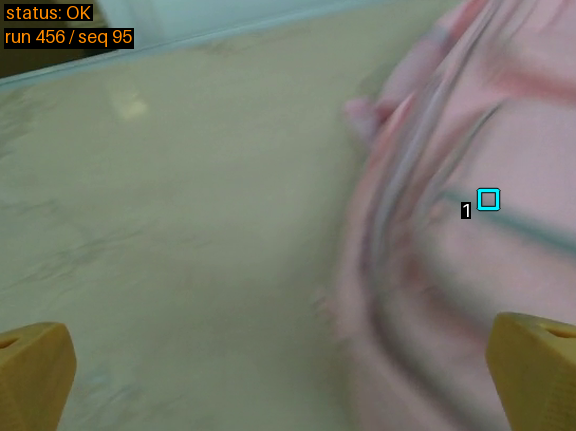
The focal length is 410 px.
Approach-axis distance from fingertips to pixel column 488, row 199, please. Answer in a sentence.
Pixel column 488, row 199 is 103 millimetres ahead.

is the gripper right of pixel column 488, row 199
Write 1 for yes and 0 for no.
0

